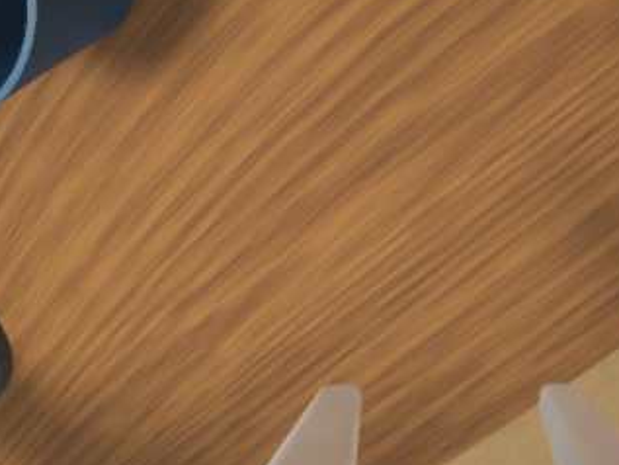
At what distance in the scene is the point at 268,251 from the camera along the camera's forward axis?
32.4 cm

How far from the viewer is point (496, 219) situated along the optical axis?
0.30m

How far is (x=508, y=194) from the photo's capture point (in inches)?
11.68

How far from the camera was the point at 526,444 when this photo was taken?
1.35 metres

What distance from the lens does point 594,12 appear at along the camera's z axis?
0.26 meters

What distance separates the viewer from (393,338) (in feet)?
1.10

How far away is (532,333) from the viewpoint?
0.32 meters

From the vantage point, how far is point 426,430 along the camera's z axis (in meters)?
0.36
